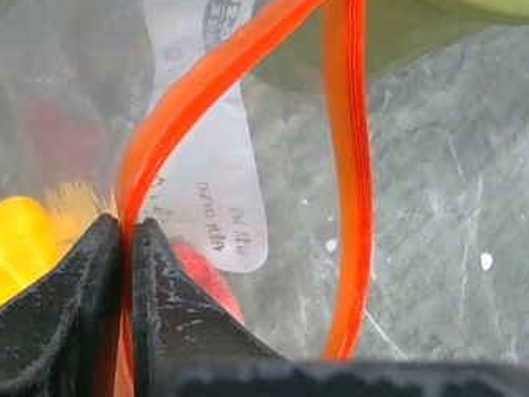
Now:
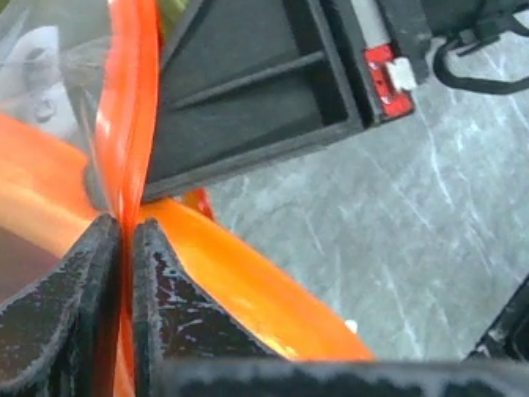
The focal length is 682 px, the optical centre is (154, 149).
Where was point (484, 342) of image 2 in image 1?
out of view
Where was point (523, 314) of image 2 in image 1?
out of view
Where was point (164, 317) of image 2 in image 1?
on the gripper
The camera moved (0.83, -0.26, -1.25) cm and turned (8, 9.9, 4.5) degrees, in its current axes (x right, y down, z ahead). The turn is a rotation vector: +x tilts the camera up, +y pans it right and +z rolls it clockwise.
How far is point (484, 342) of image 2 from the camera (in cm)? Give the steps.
Same point in image 1: out of view, so can't triangulate
Estimated depth ≈ 48.7 cm
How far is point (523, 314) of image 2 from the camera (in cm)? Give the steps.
Same point in image 1: out of view, so can't triangulate
Estimated depth ≈ 50.9 cm
